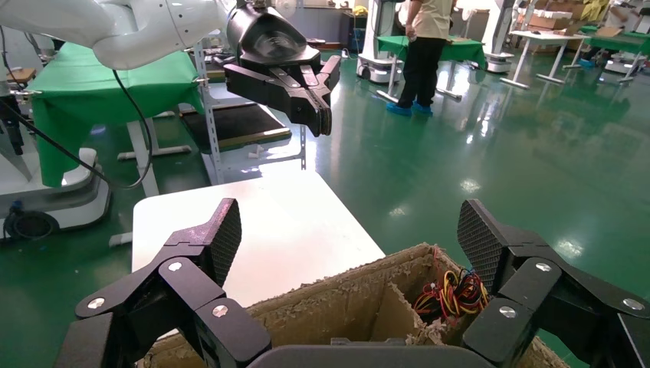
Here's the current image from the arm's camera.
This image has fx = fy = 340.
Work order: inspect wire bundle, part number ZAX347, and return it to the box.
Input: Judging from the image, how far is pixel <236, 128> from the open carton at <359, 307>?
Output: The distance separating pixel <236, 128> and the open carton at <359, 307> is roughly 165 centimeters.
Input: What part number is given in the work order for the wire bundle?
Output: ZAX347
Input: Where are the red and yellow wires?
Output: In the cardboard box
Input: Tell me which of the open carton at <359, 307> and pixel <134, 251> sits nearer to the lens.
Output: Between the open carton at <359, 307> and pixel <134, 251>, the lens is nearest to the open carton at <359, 307>.
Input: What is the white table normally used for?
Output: It is used for holding things at a convenient height while people or machines work on them.
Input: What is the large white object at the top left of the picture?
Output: It is a robot arm.
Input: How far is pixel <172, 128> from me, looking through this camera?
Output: The estimated depth of pixel <172, 128> from the camera is 287 centimeters.
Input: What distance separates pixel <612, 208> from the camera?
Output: The depth at pixel <612, 208> is 220 centimeters.
